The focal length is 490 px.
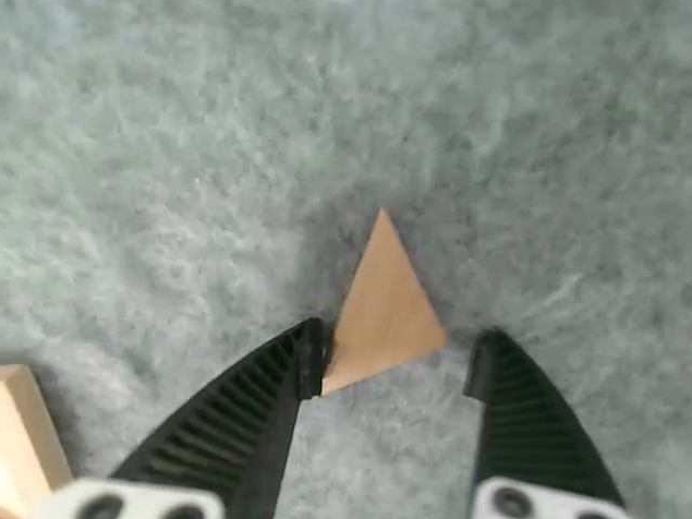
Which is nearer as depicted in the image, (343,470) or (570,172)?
(570,172)

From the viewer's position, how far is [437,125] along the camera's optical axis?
10.5 centimetres

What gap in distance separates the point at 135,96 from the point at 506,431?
98 millimetres

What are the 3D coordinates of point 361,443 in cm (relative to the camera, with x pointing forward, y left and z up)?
(13.3, -0.4, -4.9)

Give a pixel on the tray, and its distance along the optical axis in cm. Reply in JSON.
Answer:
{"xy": [22, 417], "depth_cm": 12.0}

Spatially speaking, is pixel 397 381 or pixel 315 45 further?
pixel 397 381

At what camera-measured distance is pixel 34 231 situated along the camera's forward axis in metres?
0.113

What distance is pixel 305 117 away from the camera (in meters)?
0.104

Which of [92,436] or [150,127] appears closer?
[150,127]

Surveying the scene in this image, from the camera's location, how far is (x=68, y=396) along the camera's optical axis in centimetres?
12.7

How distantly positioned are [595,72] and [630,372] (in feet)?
0.237

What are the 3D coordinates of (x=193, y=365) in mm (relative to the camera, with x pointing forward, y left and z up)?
(123, 38, -26)

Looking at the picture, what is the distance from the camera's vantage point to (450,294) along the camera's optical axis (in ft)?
0.385

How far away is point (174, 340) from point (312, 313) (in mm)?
34

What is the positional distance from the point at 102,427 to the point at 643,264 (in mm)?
139

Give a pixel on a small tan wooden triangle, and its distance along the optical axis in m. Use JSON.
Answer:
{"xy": [381, 306], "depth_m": 0.118}

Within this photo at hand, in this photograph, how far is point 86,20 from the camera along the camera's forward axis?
0.323 ft

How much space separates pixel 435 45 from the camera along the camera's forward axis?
99mm

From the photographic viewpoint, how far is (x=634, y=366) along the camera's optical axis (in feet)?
0.404
